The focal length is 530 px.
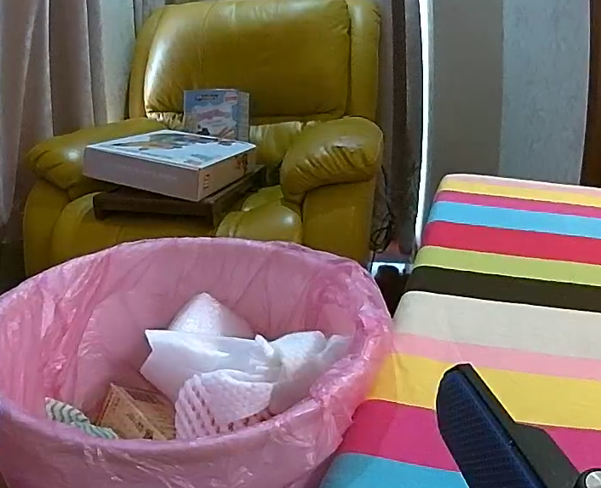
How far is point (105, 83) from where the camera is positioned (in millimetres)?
1609

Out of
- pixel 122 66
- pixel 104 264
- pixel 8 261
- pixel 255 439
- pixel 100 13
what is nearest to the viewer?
pixel 255 439

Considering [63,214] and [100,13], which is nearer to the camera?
[63,214]

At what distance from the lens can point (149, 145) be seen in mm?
1187

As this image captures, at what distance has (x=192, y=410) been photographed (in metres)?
0.29

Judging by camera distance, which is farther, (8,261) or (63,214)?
(8,261)

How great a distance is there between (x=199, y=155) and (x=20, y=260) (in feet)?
2.09

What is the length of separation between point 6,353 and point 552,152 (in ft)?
3.88

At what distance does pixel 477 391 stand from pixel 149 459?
0.460 ft

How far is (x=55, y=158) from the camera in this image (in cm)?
118.9

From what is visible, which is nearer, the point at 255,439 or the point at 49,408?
the point at 255,439

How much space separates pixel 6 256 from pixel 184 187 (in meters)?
0.62

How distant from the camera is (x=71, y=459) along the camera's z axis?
18.8cm

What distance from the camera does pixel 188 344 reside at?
0.30 metres

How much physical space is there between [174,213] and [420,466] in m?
0.95

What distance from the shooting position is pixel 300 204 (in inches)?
45.10

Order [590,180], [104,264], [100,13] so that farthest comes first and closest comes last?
[100,13] > [590,180] > [104,264]

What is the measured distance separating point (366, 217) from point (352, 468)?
93.4cm

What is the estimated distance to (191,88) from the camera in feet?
5.38

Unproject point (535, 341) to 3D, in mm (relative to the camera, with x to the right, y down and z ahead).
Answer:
(159, 65, 322)

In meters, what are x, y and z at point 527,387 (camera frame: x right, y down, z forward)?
(0.135, 0.083, 0.280)

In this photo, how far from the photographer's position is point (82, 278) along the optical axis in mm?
356

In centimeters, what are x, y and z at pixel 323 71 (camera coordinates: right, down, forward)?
(7.9, -53.1, 156.6)
